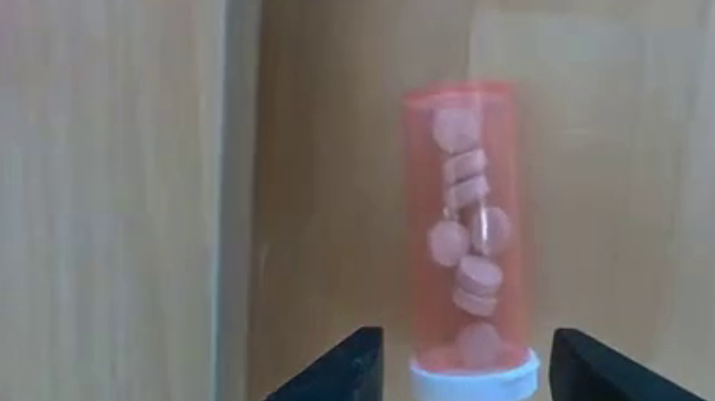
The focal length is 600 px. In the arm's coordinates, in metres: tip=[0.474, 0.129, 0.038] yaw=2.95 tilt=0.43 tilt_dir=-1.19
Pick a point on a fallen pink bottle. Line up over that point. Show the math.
Fallen pink bottle: pixel (470, 251)
Going straight down, the gripper lands at: (488, 342)
Gap right in the picture ≈ -0.004 m
Gap up in the picture ≈ 0.020 m
Picture right, in the arm's axes = (cos(yaw), sin(yaw)) = (cos(2.95), sin(2.95)) = (-0.982, 0.190)
Picture up, in the arm's axes = (-sin(yaw), cos(yaw)) = (-0.190, -0.982)
Move = gap right × picture right + gap up × picture up = -0.004 × (-0.982, 0.190) + 0.020 × (-0.190, -0.982) = (0.000, -0.020) m
New position = tip + move = (0.474, 0.129) + (0.000, -0.020) = (0.474, 0.109) m
Length of the move = √(0.000² + (-0.020)²) = 0.02000 m
Lined up already (within 0.02 m)? 0.02000 ≥ 0.02, so no
